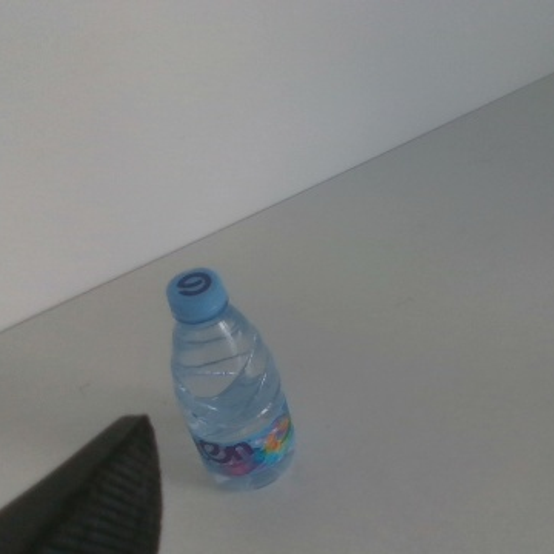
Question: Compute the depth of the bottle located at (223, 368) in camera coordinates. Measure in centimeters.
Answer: Around 42.3 cm.

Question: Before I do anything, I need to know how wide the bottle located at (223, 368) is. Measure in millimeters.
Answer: Around 63 mm.

